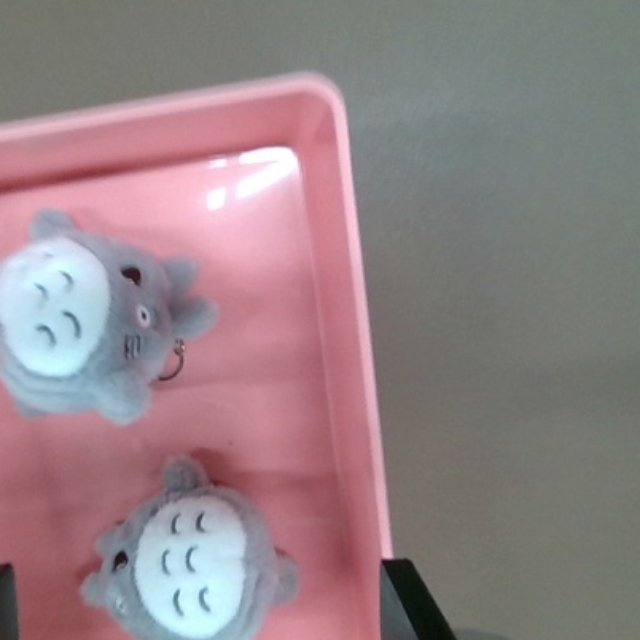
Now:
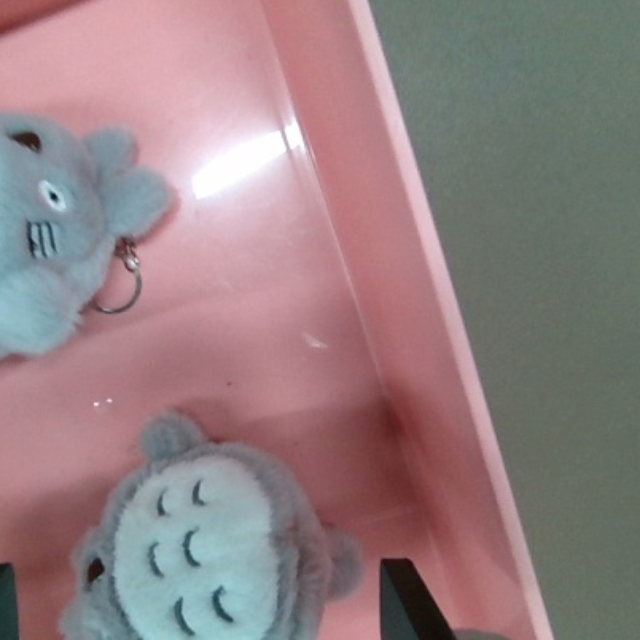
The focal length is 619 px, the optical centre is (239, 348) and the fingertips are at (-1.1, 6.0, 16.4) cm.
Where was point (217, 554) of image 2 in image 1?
[207, 566]
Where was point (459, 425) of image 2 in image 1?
[370, 505]
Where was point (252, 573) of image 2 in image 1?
[227, 582]
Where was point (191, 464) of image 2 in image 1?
[198, 499]
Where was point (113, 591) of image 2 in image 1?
[133, 577]
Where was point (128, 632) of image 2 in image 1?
[139, 606]
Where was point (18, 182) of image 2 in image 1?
[125, 309]
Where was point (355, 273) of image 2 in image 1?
[332, 386]
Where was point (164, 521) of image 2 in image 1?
[175, 537]
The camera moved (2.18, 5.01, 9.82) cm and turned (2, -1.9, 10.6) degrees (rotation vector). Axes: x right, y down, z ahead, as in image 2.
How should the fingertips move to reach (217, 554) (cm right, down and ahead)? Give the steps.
In image 1: (207, 566)
Lens distortion: small
With the camera's turn undone = (207, 566) rotated by (-2, 1.9, -10.6) degrees = (270, 591)
Disparity in x = 270 - 217 = 53 px
Pixels from centre = 270 - 239 = 31 px
Depth = (focal length * move right - pixels from centre * move ahead) / disparity = (619 * 2.18 - 31 * 9.82) / 53 = (1349.42 - 304.42) / 53 = 1045 / 53 = 19.7 cm
Right of the camera = (x - centre x) * depth / focal length = (217 - 239) * 19.7 / 619 = -0.7 cm
Down from the camera = (y - centre y) * depth / focal length = (554 - 348) * 19.7 / 619 = 6.6 cm
Offset = (right, down, depth) - fingertips = (-0.7, 6.6, 19.7) - (-1.1, 6.0, 16.4) = (0.4, 0.6, 3.3) cm
Between the fingers? no
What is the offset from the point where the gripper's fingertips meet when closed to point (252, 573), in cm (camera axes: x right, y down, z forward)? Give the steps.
In image 1: (227, 582)
Lens distortion: small
With the camera's turn undone = (227, 582) rotated by (-2, 1.9, -10.6) degrees = (293, 603)
Disparity in x = 293 - 252 = 41 px
Pixels from centre = 293 - 239 = 54 px
Depth = (focal length * move right - pixels from centre * move ahead) / disparity = (619 * 2.18 - 54 * 9.82) / 41 = (1349.42 - 530.28) / 41 = 819.14 / 41 = 20.0 cm
Right of the camera = (x - centre x) * depth / focal length = (252 - 239) * 20.0 / 619 = 0.4 cm
Down from the camera = (y - centre y) * depth / focal length = (573 - 348) * 20.0 / 619 = 7.3 cm
Offset = (right, down, depth) - fingertips = (0.4, 7.3, 20.0) - (-1.1, 6.0, 16.4) = (1.5, 1.3, 3.6) cm
Between the fingers? no
